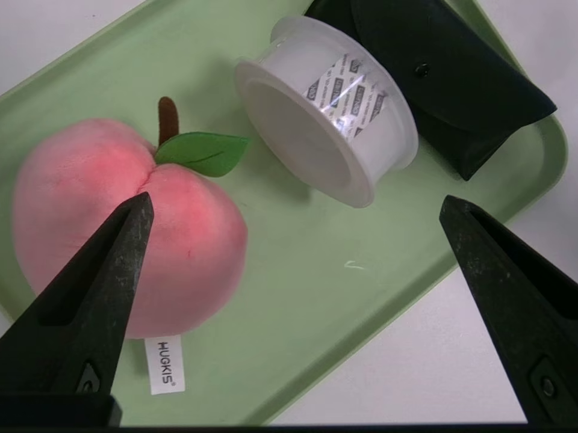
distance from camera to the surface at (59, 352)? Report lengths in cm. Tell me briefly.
From where the picture was taken, the surface at (59, 352) is about 6.4 cm away.
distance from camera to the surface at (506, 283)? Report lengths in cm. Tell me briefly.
From where the picture was taken, the surface at (506, 283) is about 9.0 cm away.
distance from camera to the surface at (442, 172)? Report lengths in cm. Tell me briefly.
From where the picture was taken, the surface at (442, 172) is about 29.1 cm away.
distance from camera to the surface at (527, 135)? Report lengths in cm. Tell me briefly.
From where the picture was taken, the surface at (527, 135) is about 30.5 cm away.
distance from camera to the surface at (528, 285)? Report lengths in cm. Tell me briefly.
From where the picture was taken, the surface at (528, 285) is about 8.4 cm away.
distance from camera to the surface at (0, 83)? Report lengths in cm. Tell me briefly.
From where the picture was taken, the surface at (0, 83) is about 24.3 cm away.
